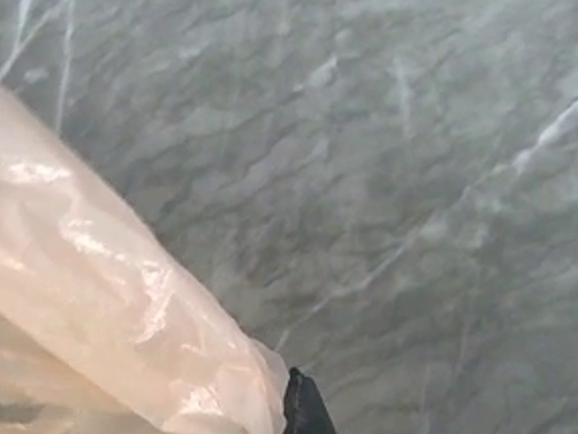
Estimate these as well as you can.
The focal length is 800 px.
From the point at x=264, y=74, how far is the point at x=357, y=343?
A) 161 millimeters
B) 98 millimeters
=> B)
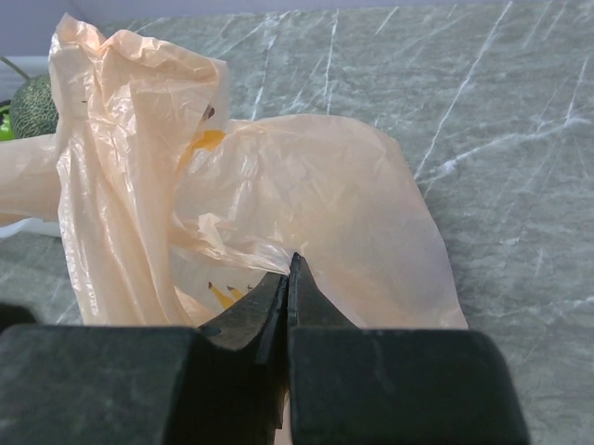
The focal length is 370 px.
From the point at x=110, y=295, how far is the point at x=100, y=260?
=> 12 millimeters
